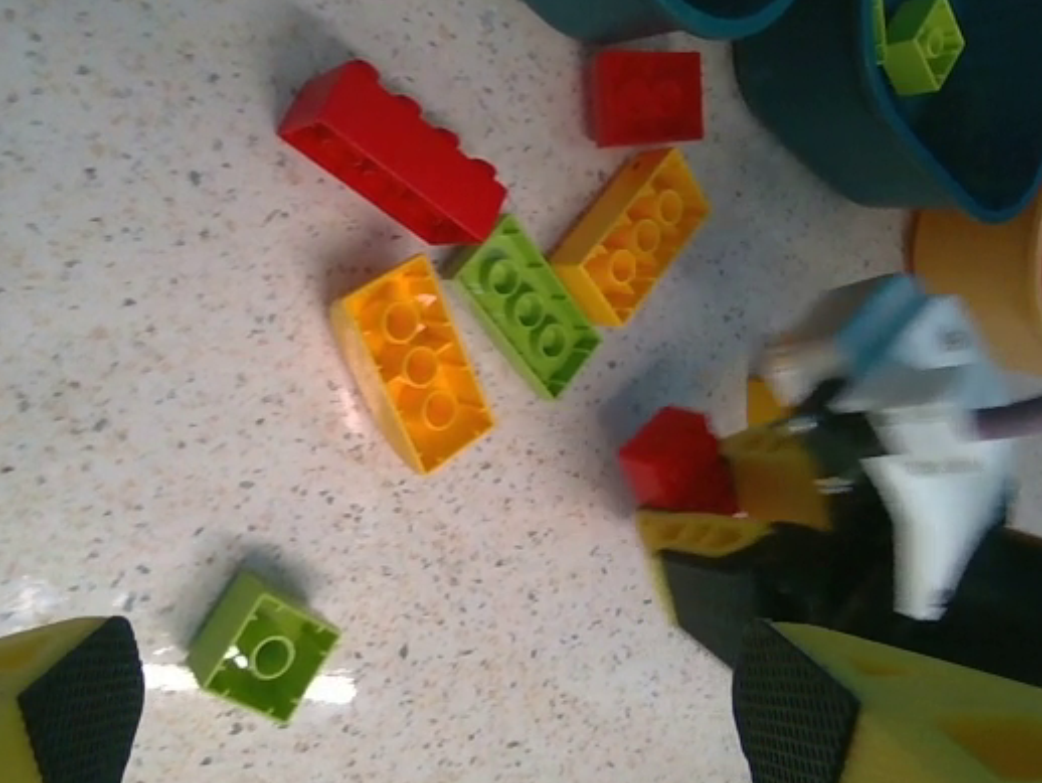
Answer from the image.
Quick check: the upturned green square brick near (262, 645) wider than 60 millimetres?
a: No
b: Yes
a
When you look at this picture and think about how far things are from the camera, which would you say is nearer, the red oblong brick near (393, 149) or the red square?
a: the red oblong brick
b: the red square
a
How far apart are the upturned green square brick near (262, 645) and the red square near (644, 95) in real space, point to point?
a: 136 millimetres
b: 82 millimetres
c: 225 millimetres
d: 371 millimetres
c
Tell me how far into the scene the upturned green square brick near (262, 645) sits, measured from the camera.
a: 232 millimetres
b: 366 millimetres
a
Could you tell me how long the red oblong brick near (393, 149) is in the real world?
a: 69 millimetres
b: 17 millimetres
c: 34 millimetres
a
